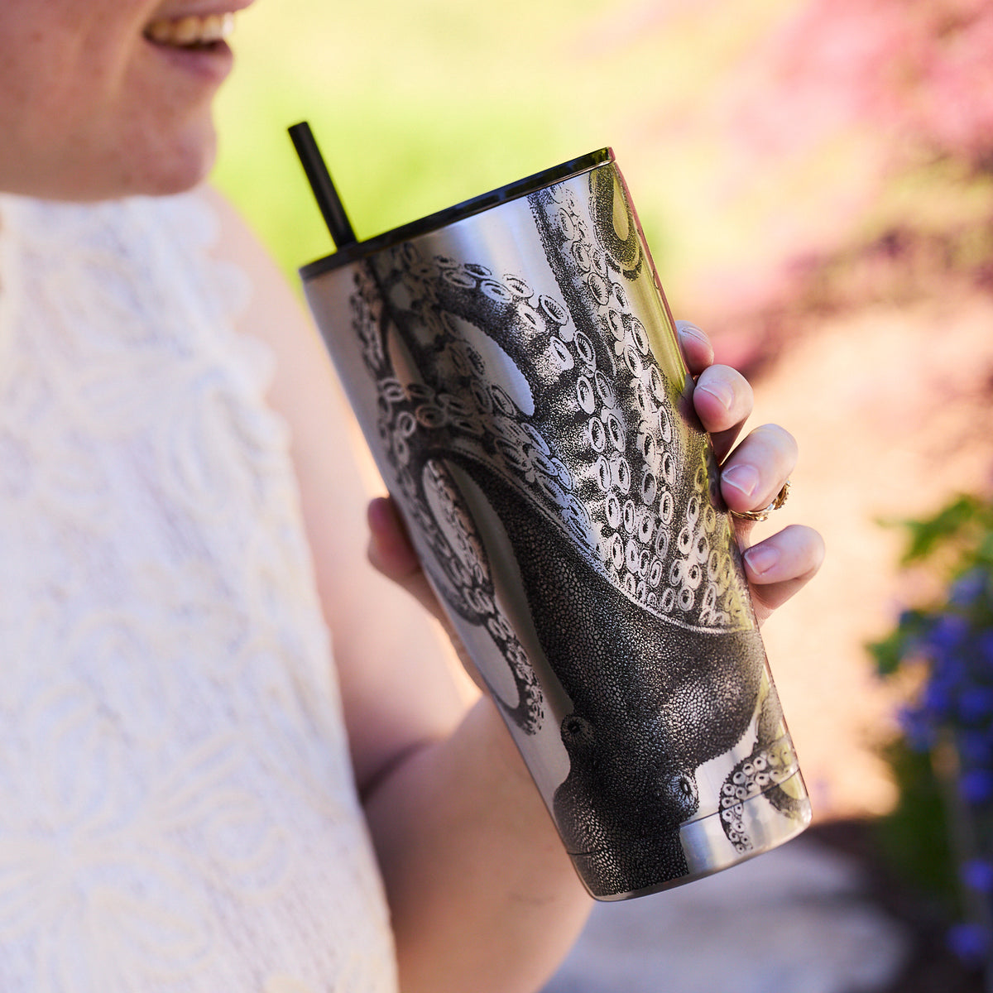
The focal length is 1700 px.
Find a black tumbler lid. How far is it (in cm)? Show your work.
Position in the image: (458, 213)
Opposite edges: (299, 273), (612, 151)
Size in pixels = √((612 - 299)² + (273 - 151)²) = 336 px
True size ≈ 8.9 cm
Depth = focal length × true size / size in pixels = 1700 × 8.9 / 336 = 45.0 cm
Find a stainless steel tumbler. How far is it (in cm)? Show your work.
Position in the image: (569, 518)
Opposite edges: (456, 208), (706, 870)
Size in pixels = √((706 - 456)² + (870 - 208)²) = 708 px
True size ≈ 19.8 cm
Depth = focal length × true size / size in pixels = 1700 × 19.8 / 708 = 47.5 cm
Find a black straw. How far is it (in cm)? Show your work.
Position in the image: (322, 185)
Opposite edges: (297, 124), (347, 244)
Size in pixels = √((347 - 297)² + (244 - 124)²) = 130 px
True size ≈ 3.9 cm
Depth = focal length × true size / size in pixels = 1700 × 3.9 / 130 = 51.0 cm
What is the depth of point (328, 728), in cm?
65.3
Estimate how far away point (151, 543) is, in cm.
65.3
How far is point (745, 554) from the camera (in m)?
0.508
